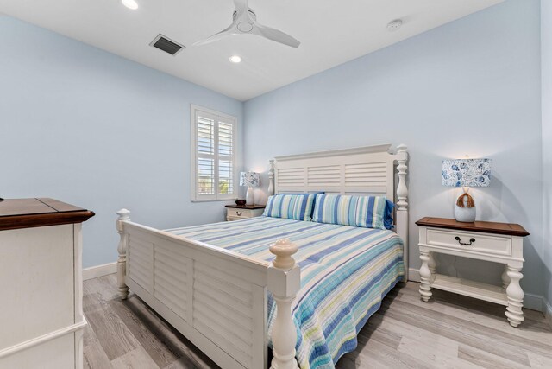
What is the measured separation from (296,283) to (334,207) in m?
1.96

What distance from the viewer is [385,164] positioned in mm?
2820

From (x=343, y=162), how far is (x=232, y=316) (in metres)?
2.44

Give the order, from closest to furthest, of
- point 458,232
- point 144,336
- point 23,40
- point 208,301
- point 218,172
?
1. point 208,301
2. point 144,336
3. point 458,232
4. point 23,40
5. point 218,172

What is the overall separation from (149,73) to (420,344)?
421 cm

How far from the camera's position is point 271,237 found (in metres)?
2.08

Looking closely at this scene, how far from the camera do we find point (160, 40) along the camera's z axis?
108 inches

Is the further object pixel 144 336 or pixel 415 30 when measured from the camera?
pixel 415 30

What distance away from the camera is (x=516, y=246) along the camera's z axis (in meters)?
1.83

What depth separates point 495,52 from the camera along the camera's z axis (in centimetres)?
228

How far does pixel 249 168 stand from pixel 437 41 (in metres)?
3.26

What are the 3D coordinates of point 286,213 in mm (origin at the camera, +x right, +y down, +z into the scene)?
(146, 385, 3213)

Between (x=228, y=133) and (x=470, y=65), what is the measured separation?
3486 millimetres

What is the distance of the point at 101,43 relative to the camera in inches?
111

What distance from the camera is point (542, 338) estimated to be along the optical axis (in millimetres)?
1688

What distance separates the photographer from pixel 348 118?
3256 millimetres

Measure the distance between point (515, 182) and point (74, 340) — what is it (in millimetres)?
3212

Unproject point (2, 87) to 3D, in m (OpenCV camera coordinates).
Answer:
(-2.68, -0.94, 2.32)

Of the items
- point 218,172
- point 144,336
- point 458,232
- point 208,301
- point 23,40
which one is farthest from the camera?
point 218,172

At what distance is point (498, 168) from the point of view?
2.25 meters

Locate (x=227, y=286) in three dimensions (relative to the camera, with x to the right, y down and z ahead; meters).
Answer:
(-0.26, 0.53, 1.25)

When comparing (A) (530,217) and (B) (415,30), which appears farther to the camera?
(B) (415,30)

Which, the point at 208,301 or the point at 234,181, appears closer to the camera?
the point at 208,301
